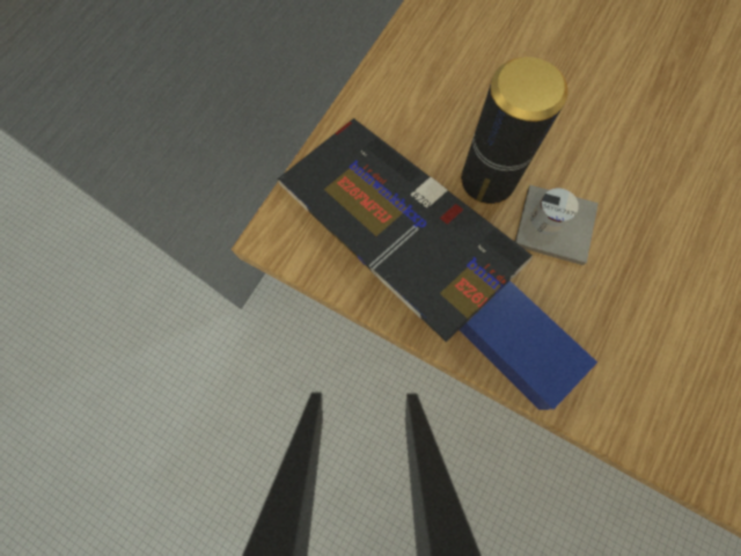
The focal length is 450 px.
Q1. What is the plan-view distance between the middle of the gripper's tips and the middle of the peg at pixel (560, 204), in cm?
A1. 23.3

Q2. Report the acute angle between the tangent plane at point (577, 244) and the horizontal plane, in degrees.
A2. 0

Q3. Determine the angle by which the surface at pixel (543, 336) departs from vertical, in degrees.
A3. 90

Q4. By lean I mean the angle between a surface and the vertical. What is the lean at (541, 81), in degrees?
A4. 90

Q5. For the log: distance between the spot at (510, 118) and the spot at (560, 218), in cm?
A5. 11.4

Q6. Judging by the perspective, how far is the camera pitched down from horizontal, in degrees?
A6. 73

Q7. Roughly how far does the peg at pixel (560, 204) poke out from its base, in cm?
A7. 3.0

